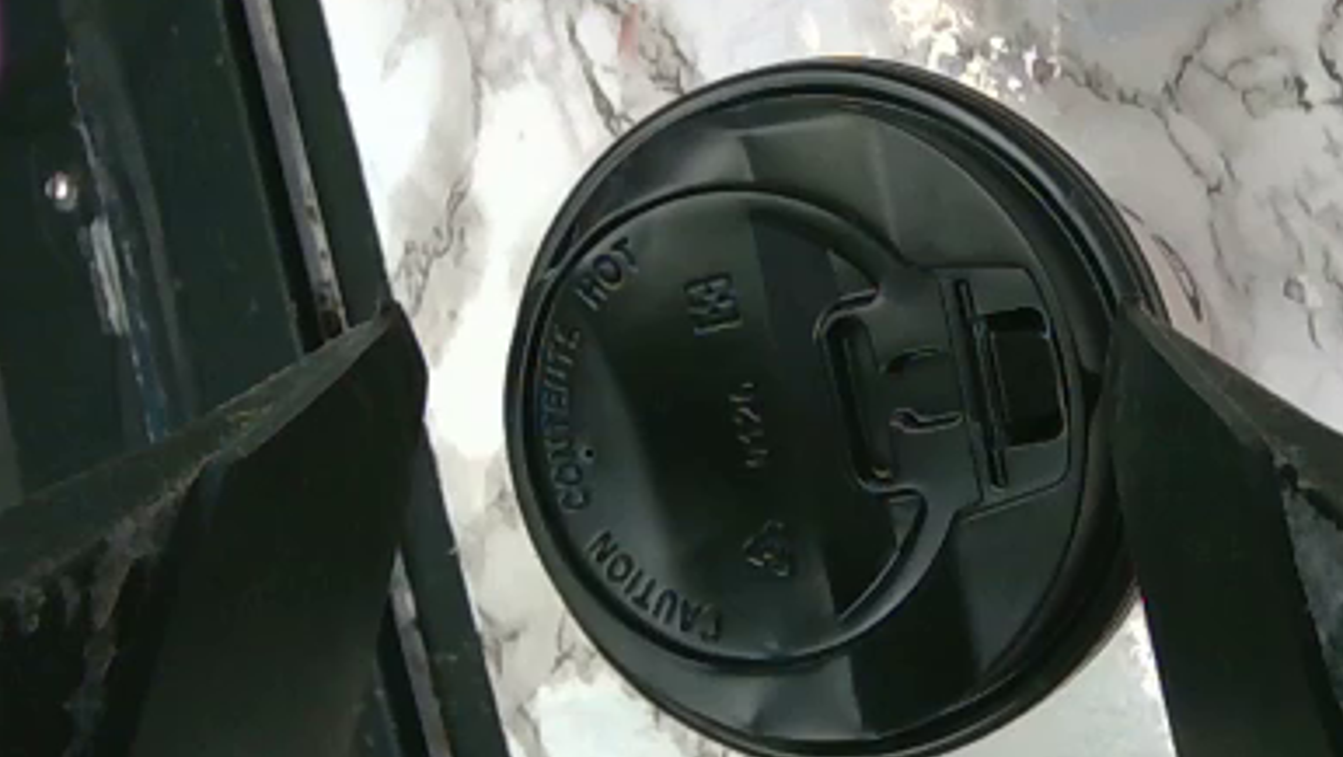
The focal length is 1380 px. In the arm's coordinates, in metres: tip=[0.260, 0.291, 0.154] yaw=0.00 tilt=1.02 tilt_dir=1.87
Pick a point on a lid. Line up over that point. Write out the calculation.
Lid: pixel (824, 399)
Going straight down, the gripper lands at: (826, 352)
Gap right in the picture ≈ -0.001 m
Gap up in the picture ≈ -0.005 m
Picture right, in the arm's axes = (cos(yaw), sin(yaw)) = (cos(0.00), sin(0.00)) = (1.000, 0.000)
Picture up, in the arm's axes = (-sin(yaw), cos(yaw)) = (0.000, 1.000)
Move = gap right × picture right + gap up × picture up = -0.001 × (1.000, 0.000) + (-0.005) × (0.000, 1.000) = (-0.001, -0.005) m
New position = tip + move = (0.260, 0.291) + (-0.001, -0.005) = (0.259, 0.286) m
Distance to move = √((-0.001)² + (-0.005)²) = 0.005 m
Lined up already (within 0.02 m)? 0.005 < 0.02, so yes
